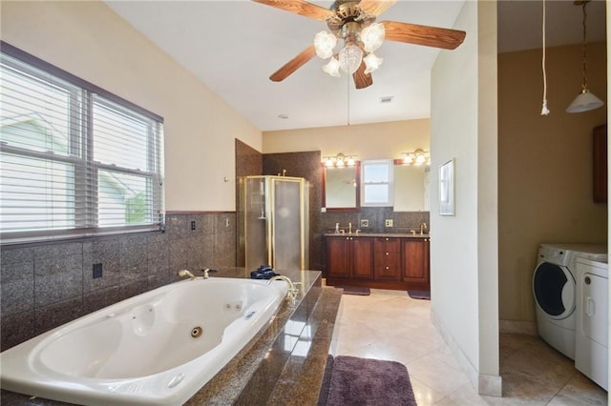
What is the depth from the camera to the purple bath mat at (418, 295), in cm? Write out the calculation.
Edges: (407, 294), (430, 294)
Real size across the line of sight ≈ 34.0 cm
Apparent size = 430 - 407 = 23 px
Focal length ≈ 250 px
Depth = focal length * real size / apparent size = 250 * 34.0 / 23 = 369.6 cm
